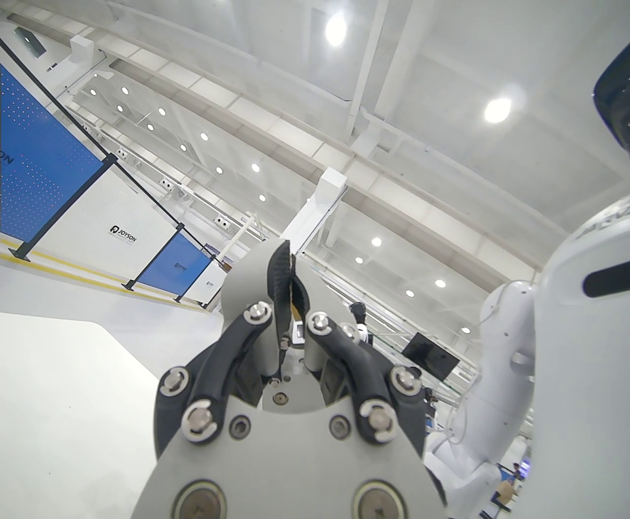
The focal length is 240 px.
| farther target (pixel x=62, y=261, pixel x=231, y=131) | pixel x=231, y=131 |
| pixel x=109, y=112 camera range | 6.2 meters |
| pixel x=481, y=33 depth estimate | 2.0 meters |
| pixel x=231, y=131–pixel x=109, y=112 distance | 4.5 meters |
